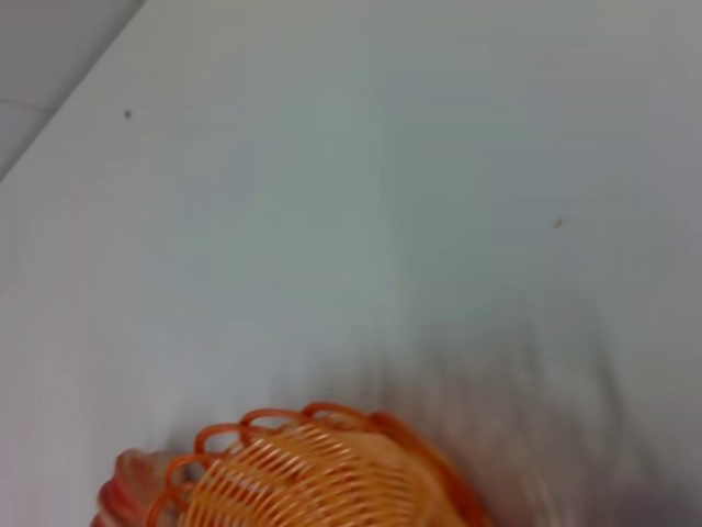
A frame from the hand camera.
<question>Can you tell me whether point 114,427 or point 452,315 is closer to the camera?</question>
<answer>It looks like point 452,315 is nearer.</answer>
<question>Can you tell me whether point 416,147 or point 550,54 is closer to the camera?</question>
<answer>It looks like point 550,54 is nearer.</answer>
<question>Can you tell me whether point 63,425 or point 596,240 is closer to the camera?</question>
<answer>It looks like point 596,240 is nearer.</answer>
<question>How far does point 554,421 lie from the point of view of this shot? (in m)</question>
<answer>Around 0.198 meters.</answer>
